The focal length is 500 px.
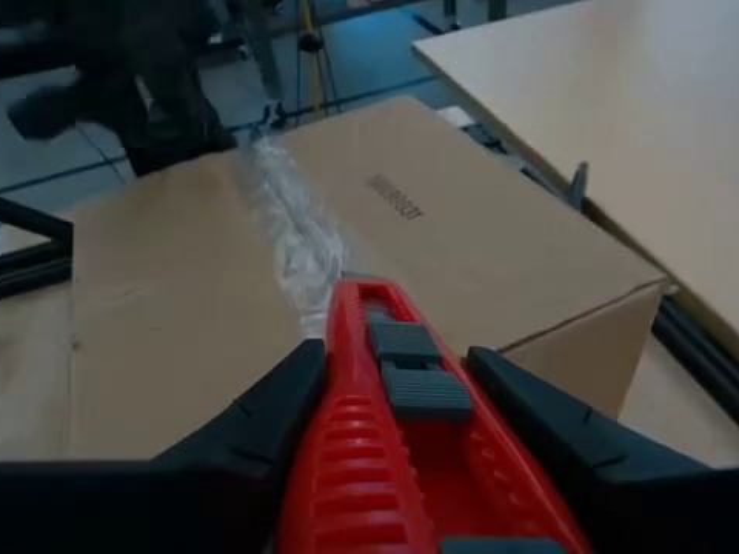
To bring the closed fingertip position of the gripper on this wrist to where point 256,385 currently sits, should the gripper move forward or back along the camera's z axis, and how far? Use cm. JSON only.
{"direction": "back", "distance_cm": 2.8}

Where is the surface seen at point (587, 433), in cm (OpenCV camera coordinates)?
(2.9, 2.1, 6.8)

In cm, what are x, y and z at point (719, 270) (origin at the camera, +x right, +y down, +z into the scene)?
(34.1, -0.7, 49.4)

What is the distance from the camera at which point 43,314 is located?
58.2cm

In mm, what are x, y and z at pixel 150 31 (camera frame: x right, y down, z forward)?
(-164, -183, 365)

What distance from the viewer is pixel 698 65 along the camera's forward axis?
0.82 metres

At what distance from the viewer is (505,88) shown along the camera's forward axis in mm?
852

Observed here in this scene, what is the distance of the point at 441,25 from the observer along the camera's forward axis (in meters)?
2.98

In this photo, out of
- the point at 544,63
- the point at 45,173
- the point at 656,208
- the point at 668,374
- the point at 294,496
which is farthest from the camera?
the point at 45,173

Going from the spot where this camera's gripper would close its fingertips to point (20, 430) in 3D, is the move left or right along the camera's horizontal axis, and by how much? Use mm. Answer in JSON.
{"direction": "left", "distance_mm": 340}

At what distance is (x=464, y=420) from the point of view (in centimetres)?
8.0

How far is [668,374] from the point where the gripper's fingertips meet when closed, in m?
0.40

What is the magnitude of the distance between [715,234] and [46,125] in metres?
0.63

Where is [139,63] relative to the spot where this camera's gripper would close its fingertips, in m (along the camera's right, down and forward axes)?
(-0.186, -0.185, 0.271)

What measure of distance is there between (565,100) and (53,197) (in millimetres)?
2147

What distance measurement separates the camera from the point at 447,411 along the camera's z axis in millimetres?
79

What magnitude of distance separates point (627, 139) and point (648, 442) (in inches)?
28.64

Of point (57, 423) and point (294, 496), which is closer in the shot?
point (294, 496)

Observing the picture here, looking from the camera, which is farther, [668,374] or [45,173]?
[45,173]

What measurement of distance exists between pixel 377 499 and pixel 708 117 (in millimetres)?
829

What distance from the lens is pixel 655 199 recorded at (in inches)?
23.13

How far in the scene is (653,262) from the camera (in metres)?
0.52

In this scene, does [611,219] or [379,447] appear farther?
[611,219]

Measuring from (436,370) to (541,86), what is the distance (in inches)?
33.94

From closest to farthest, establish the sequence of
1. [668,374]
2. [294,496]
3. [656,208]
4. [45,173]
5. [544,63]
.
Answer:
[294,496]
[668,374]
[656,208]
[544,63]
[45,173]

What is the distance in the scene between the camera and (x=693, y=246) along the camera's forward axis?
1.710 ft

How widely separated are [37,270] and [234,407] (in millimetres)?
687
